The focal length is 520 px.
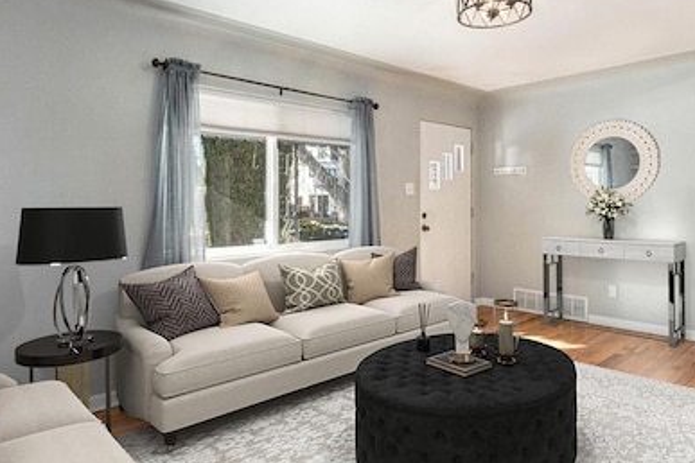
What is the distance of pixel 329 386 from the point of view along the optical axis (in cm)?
372

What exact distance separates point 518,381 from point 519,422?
27 centimetres

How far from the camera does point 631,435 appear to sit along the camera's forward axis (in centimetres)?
290

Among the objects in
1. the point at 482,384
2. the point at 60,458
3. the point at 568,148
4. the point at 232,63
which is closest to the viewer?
the point at 60,458

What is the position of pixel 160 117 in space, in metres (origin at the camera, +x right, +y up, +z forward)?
(-1.29, 0.80, 3.56)

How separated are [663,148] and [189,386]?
4629 mm

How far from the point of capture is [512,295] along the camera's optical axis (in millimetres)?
6091

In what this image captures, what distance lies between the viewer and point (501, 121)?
6088mm

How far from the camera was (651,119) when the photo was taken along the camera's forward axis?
4911 millimetres

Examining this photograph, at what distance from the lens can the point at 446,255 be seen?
5.94 meters

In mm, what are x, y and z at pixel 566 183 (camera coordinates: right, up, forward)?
(2372, 530, 5558)

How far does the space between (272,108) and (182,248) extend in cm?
141

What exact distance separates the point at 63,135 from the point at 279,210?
1751 millimetres

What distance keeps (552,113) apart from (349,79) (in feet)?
7.83

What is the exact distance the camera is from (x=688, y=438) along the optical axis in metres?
2.86

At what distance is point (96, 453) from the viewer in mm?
1850

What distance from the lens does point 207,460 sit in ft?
8.99

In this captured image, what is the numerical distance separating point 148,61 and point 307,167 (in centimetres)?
163

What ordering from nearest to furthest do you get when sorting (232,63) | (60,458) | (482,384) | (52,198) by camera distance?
1. (60,458)
2. (482,384)
3. (52,198)
4. (232,63)

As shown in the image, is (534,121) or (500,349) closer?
(500,349)

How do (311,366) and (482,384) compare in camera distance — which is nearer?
(482,384)

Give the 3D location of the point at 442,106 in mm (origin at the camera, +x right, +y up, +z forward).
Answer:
(1084, 1430, 5782)

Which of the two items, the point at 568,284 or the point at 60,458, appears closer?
the point at 60,458
